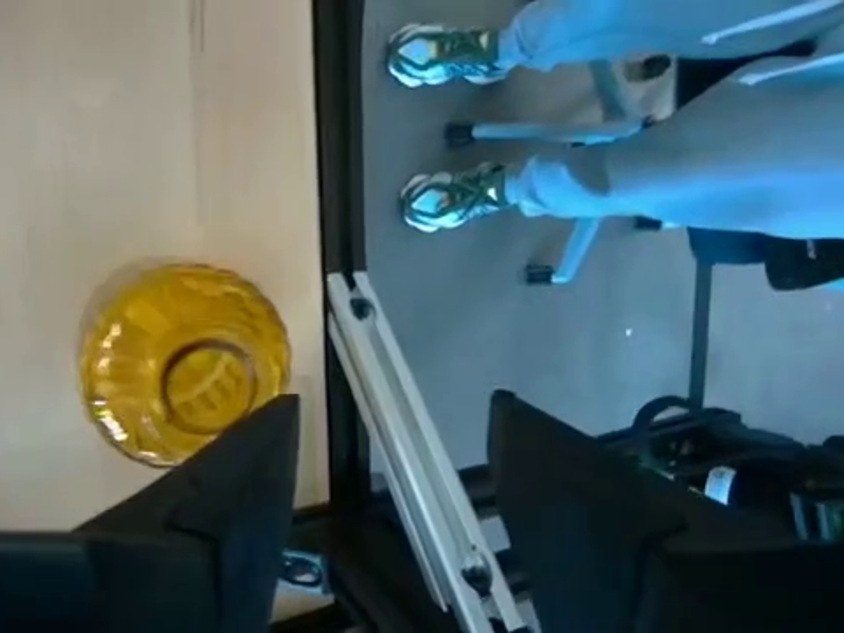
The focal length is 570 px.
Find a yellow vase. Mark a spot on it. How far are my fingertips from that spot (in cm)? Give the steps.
Where the fingertips would meet: pixel (401, 421), depth: about 11.0 cm
Yellow vase: pixel (185, 363), depth: about 14.6 cm
Forward = object depth - fingertip depth = 14.6 - 11.0 = 3.6 cm
Right of the fingertips: about -5.2 cm
Down from the fingertips: about -0.8 cm
Total distance = sqrt(forward^2 + right^2 + down^2) = sqrt(3.6^2 + (-5.2)^2 + (-0.8)^2) = 6.4 cm
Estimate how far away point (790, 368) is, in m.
1.919
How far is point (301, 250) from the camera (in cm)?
25.2
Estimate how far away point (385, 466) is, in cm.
22.7
